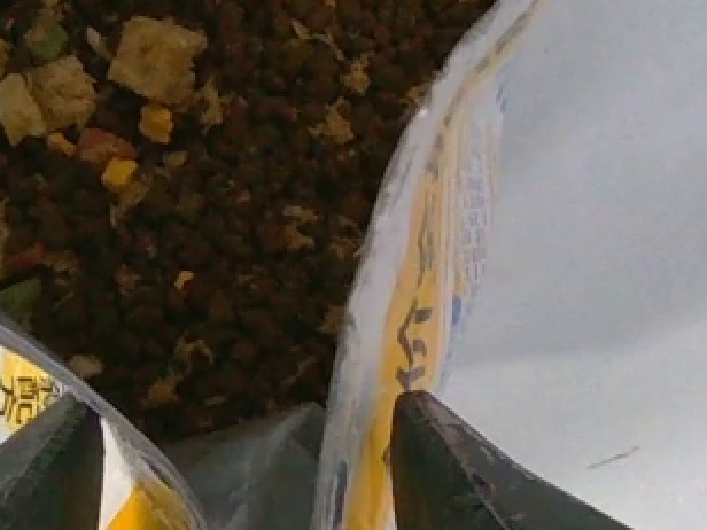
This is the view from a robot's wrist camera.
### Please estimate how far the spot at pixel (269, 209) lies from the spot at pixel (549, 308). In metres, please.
About 0.204m apart.

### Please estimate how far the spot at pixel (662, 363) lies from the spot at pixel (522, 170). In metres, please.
About 0.108m apart.

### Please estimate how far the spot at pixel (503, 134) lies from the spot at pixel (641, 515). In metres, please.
About 0.181m apart.

